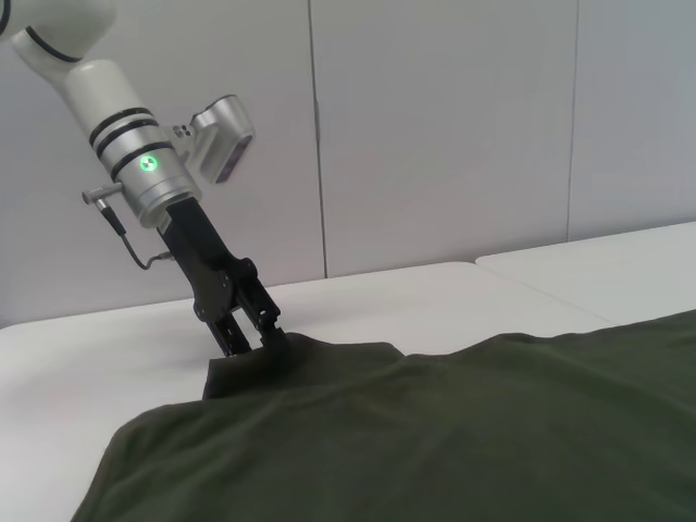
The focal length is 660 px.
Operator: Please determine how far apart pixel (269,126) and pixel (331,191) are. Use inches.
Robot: ~4.5 inches
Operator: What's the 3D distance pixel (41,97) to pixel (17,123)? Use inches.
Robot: Around 1.4 inches, point to point.
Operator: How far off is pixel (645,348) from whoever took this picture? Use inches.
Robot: Depth: 23.1 inches.
